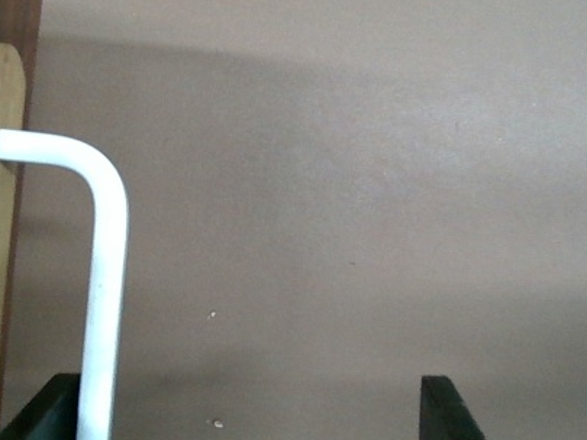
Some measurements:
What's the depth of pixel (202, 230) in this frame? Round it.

28 cm

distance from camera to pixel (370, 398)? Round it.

30 cm

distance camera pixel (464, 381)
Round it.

31 cm

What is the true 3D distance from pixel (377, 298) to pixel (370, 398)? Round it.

5 cm

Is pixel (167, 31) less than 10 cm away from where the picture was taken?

no

